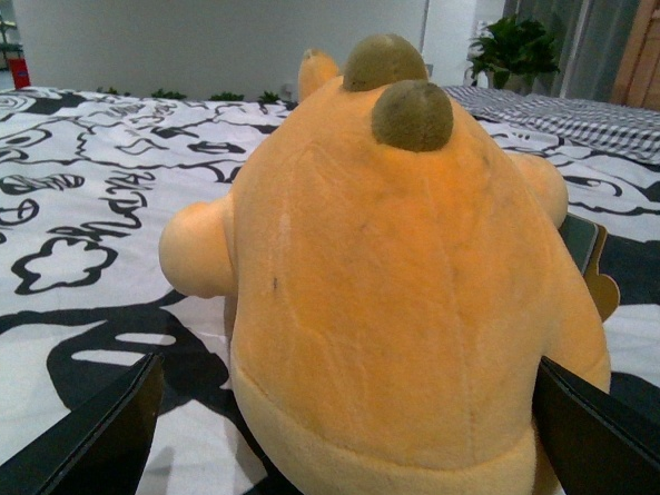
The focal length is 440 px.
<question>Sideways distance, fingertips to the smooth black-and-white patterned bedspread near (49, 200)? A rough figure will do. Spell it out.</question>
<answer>twenty-five centimetres to the left</answer>
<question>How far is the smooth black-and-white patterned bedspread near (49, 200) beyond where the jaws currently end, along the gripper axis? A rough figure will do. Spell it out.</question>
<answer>thirty-one centimetres</answer>
